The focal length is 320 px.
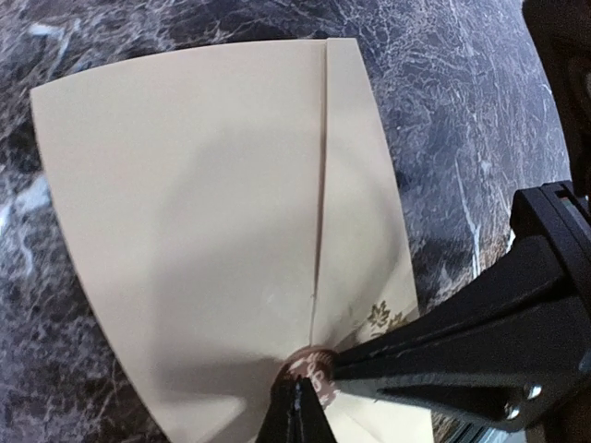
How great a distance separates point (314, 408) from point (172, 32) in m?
0.111

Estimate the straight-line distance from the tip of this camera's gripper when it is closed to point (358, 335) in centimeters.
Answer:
3.3

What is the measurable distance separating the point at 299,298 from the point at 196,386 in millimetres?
42

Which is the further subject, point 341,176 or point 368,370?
point 341,176

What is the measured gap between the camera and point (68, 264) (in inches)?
2.57

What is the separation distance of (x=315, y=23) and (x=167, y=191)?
0.081m

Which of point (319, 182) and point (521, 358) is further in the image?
point (319, 182)

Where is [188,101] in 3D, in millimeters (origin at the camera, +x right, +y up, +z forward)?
(-27, 33, 80)

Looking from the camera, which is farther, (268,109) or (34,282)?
(268,109)

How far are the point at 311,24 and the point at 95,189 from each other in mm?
92

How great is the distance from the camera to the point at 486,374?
0.061 meters

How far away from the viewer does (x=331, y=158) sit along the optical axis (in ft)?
0.344

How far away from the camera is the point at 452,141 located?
0.144 metres

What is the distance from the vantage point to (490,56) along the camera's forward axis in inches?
7.20

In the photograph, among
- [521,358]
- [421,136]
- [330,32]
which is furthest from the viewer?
[421,136]

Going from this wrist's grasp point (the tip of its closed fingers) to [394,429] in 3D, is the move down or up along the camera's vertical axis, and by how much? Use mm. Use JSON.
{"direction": "down", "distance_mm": 47}

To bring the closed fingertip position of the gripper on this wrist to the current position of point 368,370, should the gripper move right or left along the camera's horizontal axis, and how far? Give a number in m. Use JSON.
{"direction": "right", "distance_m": 0.022}

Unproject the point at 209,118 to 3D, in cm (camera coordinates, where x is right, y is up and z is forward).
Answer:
(-2.2, 2.9, 8.3)

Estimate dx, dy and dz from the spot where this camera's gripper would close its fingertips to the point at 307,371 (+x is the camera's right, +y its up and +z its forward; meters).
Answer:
(0.004, 0.005, 0.005)

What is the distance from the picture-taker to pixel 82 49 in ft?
0.210

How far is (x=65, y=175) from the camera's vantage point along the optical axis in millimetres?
64

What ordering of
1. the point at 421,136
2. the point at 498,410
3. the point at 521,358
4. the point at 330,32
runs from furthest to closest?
the point at 421,136, the point at 330,32, the point at 498,410, the point at 521,358

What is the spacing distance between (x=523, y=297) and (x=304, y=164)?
7.6 cm

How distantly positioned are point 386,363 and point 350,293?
3.1 centimetres

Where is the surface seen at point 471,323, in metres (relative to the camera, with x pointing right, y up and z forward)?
(0.050, -0.027, 0.073)

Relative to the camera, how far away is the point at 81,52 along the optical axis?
2.53 inches

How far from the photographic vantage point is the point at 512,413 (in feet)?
0.239
